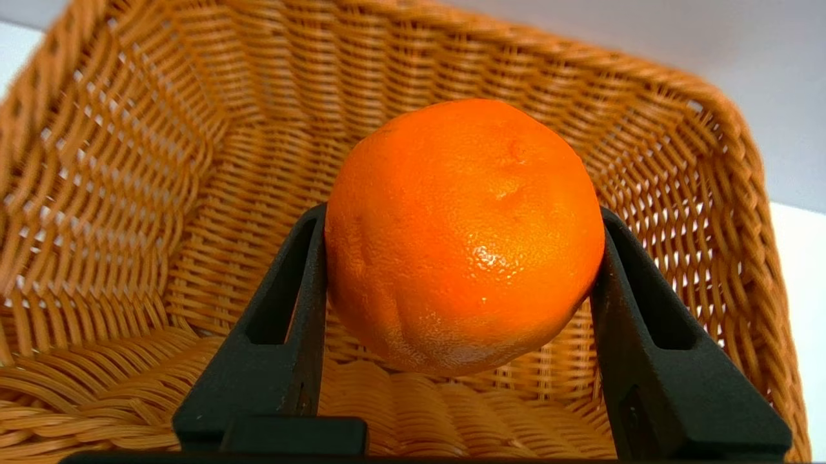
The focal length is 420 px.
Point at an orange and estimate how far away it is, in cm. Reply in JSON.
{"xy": [466, 232], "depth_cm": 8.3}
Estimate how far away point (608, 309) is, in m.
0.095
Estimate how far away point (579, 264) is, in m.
0.090
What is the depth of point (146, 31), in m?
0.180
